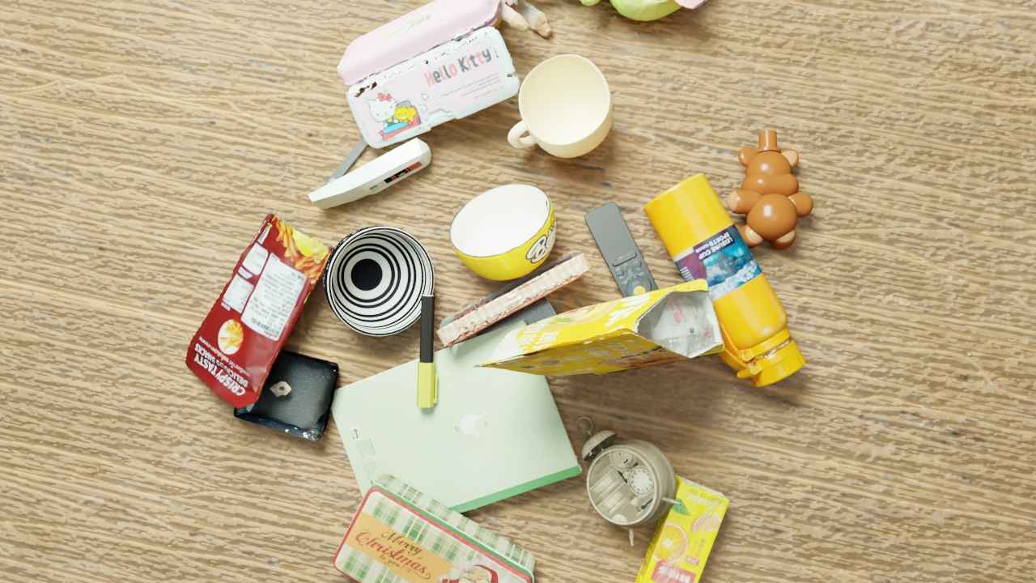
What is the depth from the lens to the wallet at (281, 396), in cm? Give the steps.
Edges: (234, 410), (321, 436)
Real size across the line of sight ≈ 10.3 cm
Size in the image = √((321 − 234)² + (436 − 410)²) = 91 px
Focal length ≈ 740 px
Depth = focal length × real size ÷ size in the image = 740 × 10.3 ÷ 91 = 83.8 cm
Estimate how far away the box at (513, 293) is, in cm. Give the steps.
Edges: (439, 338), (586, 259)
Real size across the line of sight ≈ 18.6 cm
Size in the image = √((586 − 439)² + (338 − 259)²) = 167 px
Depth = focal length × real size ÷ size in the image = 740 × 18.6 ÷ 167 = 82.4 cm
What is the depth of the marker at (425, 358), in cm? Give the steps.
Edges: (426, 296), (426, 408)
Real size across the line of sight ≈ 12.5 cm
Size in the image = 408 − 296 = 112 px
Depth = focal length × real size ÷ size in the image = 740 × 12.5 ÷ 112 = 82.6 cm
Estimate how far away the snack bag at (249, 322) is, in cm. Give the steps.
Edges: (298, 230), (213, 391)
Real size across the line of sight ≈ 20.5 cm
Size in the image = √((298 − 213)² + (391 − 230)²) = 182 px
Depth = focal length × real size ÷ size in the image = 740 × 20.5 ÷ 182 = 83.4 cm
